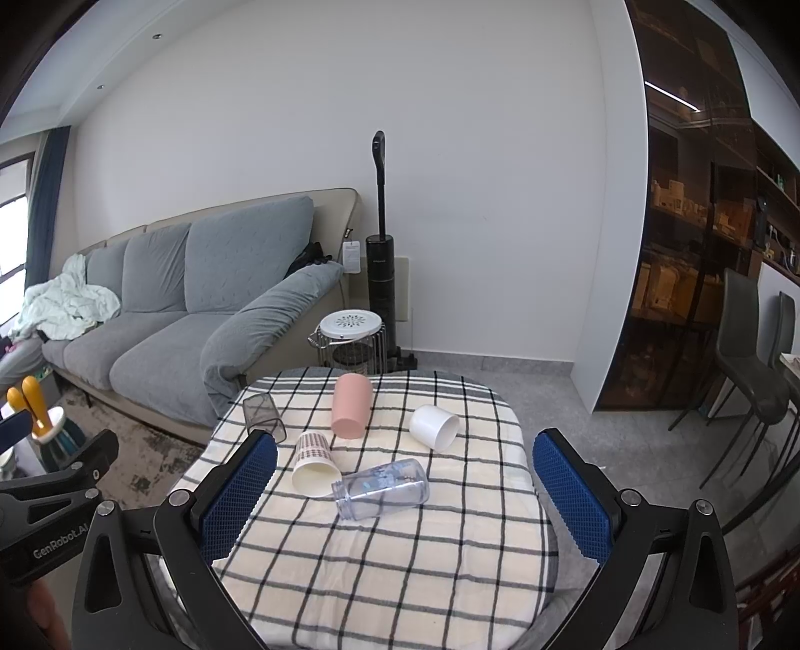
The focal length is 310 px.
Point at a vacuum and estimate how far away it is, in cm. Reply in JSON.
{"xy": [379, 244], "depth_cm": 115.7}
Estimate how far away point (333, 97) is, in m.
1.105
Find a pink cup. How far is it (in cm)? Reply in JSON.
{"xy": [354, 389], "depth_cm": 55.8}
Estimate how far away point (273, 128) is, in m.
1.198
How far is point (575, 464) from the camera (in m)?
0.080
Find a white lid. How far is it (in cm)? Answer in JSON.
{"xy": [348, 323], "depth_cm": 89.2}
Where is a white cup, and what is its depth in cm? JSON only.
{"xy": [431, 425], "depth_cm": 48.7}
